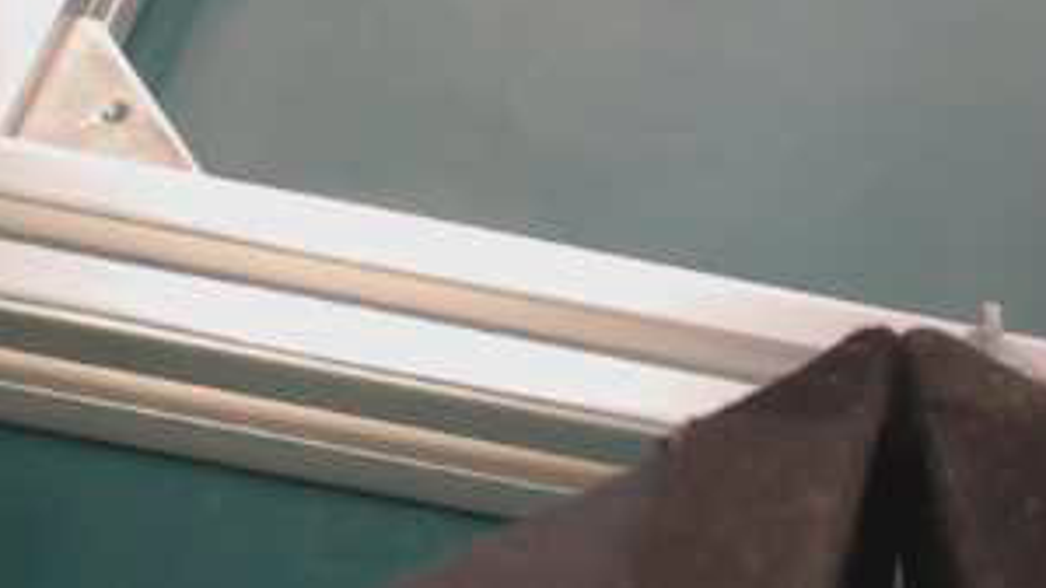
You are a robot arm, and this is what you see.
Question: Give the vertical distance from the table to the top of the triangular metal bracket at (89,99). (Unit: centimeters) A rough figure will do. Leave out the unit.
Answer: 2

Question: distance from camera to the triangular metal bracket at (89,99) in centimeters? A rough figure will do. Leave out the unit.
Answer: 33

